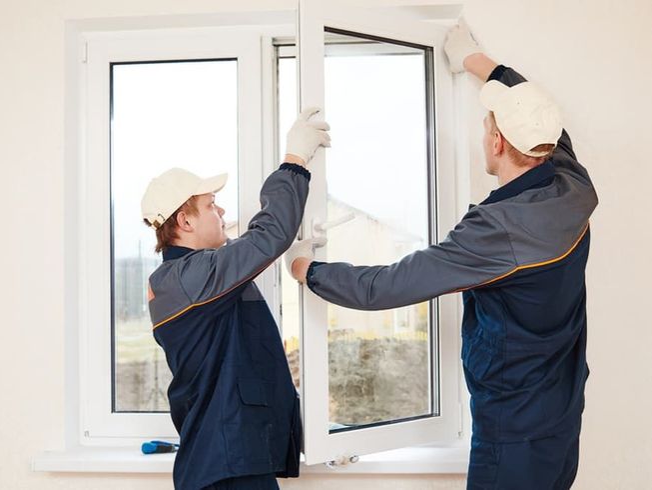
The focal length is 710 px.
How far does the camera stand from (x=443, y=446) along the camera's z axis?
2270mm

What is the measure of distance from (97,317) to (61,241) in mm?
286

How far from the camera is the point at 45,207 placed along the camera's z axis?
2.29 meters

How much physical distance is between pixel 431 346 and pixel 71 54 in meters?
1.51

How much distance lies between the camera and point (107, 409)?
2.38m

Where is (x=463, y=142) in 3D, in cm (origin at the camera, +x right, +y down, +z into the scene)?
(44, -32, 224)

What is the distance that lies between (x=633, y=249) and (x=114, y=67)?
1795 millimetres

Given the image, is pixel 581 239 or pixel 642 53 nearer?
pixel 581 239

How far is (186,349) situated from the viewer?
1808 mm

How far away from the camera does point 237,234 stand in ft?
7.71

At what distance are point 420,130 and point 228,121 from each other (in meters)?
0.66

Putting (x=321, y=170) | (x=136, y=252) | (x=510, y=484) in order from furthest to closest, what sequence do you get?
(x=136, y=252) → (x=321, y=170) → (x=510, y=484)

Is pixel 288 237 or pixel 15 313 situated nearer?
pixel 288 237

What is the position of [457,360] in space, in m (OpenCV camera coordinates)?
(0.41, 0.36, 2.22)

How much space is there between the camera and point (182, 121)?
2402 mm

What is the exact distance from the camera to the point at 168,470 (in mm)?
2185

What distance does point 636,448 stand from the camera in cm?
215

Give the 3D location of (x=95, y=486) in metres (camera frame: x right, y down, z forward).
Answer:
(-0.73, 0.76, 2.24)

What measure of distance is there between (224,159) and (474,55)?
0.87m

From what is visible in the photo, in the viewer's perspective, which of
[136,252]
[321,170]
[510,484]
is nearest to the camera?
[510,484]

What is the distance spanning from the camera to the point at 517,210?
160 centimetres

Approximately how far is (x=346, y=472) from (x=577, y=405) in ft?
2.48

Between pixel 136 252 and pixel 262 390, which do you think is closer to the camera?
pixel 262 390
